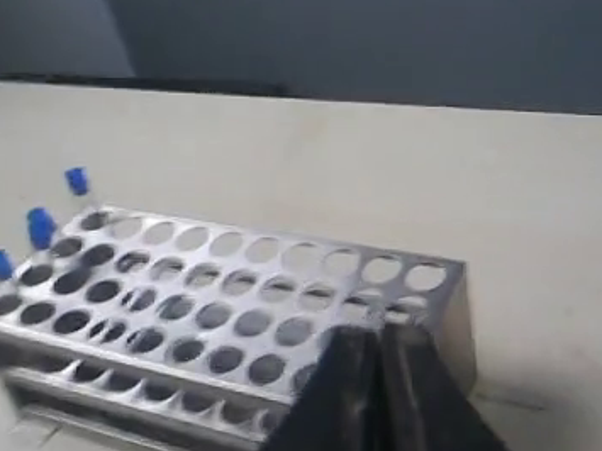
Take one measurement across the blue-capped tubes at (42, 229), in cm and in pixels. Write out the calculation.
Real span ≈ 3.1 cm
Edges: (42, 209), (42, 260)
Span in pixels = 260 - 209 = 51 px
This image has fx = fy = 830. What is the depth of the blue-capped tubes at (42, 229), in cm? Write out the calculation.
Distance from the camera = focal length * real span / span in pixels = 830 * 3.1 / 51 = 50.5 cm
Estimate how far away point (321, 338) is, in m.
0.416
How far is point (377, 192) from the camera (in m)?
0.649
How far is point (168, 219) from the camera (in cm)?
52.3
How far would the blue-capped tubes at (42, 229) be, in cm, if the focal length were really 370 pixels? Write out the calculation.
Distance from the camera = focal length * real span / span in pixels = 370 * 3.1 / 51 = 22.5 cm
